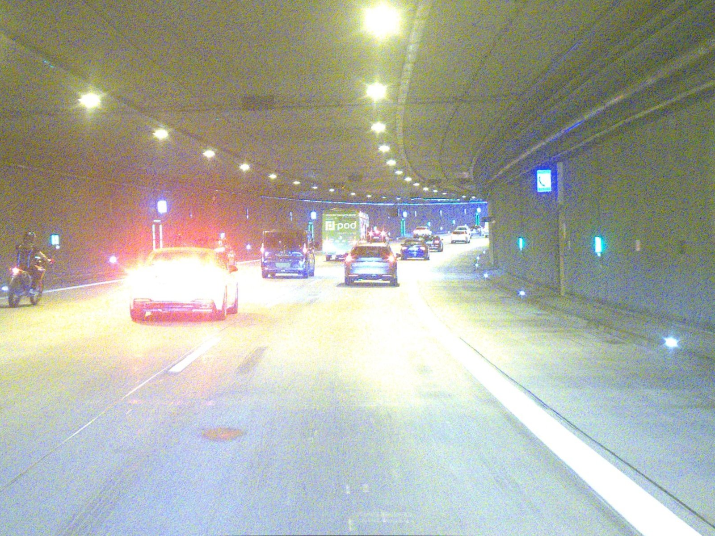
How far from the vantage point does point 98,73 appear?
103 ft

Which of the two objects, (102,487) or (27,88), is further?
(27,88)

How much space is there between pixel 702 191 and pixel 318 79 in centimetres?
1239

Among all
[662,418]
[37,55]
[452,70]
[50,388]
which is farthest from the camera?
[452,70]

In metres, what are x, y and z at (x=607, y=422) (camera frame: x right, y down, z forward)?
(2.16, 1.33, 13.29)

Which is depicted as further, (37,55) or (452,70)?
(452,70)

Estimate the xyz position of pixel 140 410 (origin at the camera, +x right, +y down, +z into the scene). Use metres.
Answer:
(-1.92, 1.26, 13.50)

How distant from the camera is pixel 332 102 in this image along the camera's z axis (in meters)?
39.6

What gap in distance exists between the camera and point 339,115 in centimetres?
4394

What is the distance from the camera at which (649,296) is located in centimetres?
2869

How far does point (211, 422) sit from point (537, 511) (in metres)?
4.64

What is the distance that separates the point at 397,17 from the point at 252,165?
4467cm

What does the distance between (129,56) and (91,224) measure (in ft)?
92.8

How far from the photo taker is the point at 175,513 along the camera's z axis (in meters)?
8.54

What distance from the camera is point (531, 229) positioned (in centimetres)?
5494

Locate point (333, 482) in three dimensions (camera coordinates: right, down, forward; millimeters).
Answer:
(-151, 1341, 9635)

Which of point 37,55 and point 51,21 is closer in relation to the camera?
point 51,21

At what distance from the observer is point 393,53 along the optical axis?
97.0 feet

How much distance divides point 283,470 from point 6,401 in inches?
186

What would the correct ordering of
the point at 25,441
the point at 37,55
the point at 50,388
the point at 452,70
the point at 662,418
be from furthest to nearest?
the point at 452,70 > the point at 37,55 > the point at 50,388 > the point at 662,418 > the point at 25,441

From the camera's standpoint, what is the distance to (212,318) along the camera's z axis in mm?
29740

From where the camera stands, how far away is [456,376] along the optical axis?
17363 mm

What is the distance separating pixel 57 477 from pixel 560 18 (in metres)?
17.5
